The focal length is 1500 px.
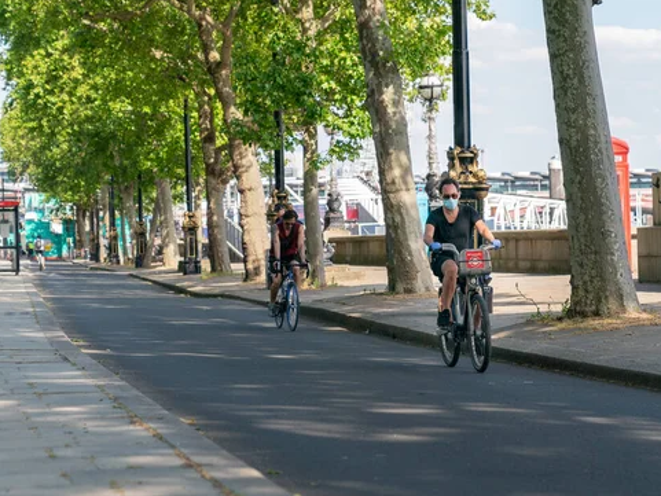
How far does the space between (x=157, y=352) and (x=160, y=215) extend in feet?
187

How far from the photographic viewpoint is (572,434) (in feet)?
28.2

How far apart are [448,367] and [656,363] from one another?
2.28m

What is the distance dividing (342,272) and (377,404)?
26.5 meters

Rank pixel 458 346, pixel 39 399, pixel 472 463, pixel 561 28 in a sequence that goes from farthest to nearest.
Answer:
1. pixel 561 28
2. pixel 458 346
3. pixel 39 399
4. pixel 472 463

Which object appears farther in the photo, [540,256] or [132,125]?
[132,125]

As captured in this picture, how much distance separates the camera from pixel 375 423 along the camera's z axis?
30.4 feet

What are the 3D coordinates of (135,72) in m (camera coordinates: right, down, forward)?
(-5.45, -4.91, 41.95)

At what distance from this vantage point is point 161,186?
6725 cm

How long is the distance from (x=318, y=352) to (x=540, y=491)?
362 inches

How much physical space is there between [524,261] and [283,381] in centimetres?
2448

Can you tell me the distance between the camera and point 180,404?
10.7 metres

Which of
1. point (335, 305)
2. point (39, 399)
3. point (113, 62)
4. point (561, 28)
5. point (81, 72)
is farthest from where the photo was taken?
point (81, 72)

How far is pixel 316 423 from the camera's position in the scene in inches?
368

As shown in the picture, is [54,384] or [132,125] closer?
[54,384]

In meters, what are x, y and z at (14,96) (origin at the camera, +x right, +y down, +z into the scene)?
(-11.85, -5.67, 56.33)

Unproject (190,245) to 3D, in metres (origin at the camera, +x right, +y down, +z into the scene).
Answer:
(-4.80, -0.09, 51.42)

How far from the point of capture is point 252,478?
21.8 feet

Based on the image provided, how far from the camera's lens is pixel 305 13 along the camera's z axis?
3247 cm

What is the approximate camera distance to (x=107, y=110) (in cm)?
5514

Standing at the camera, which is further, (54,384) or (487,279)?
(487,279)

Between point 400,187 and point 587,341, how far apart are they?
10090 mm

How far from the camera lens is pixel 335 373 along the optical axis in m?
13.1
